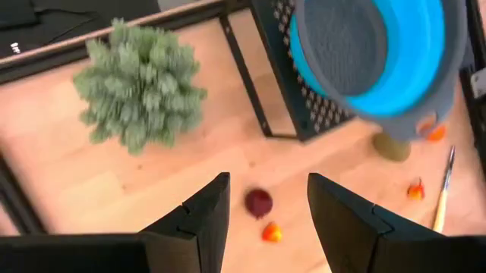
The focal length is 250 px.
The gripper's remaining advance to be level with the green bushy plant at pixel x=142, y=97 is 6.0 in.
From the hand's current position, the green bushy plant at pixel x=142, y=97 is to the left.
